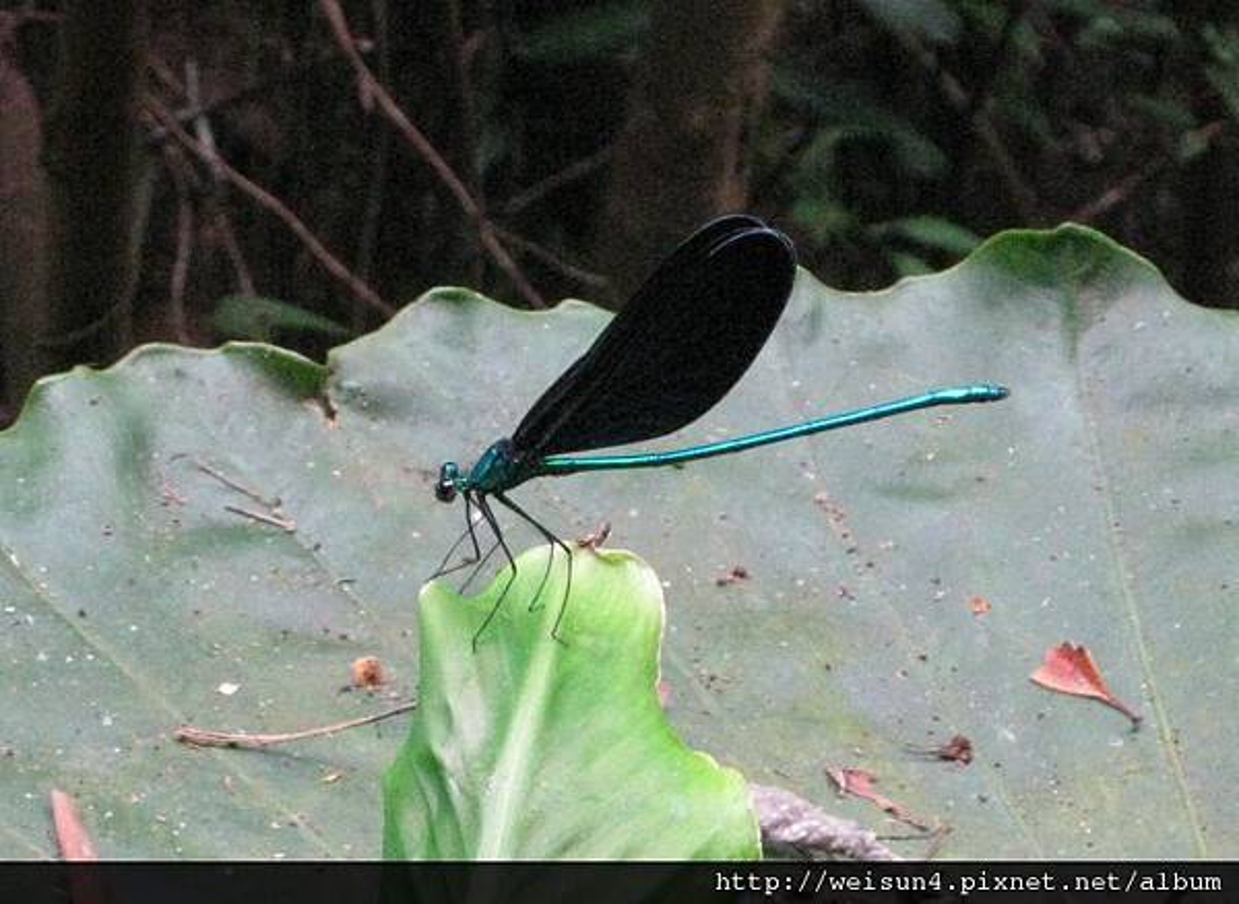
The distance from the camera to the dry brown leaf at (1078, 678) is 379 millimetres.
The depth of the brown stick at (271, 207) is 746 millimetres.
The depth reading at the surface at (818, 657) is 380 millimetres.
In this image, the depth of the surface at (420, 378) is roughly 403 millimetres.
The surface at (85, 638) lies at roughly 367 millimetres from the camera.
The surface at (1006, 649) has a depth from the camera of 381 millimetres.
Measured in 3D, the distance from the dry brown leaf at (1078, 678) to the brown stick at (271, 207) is 409 millimetres.
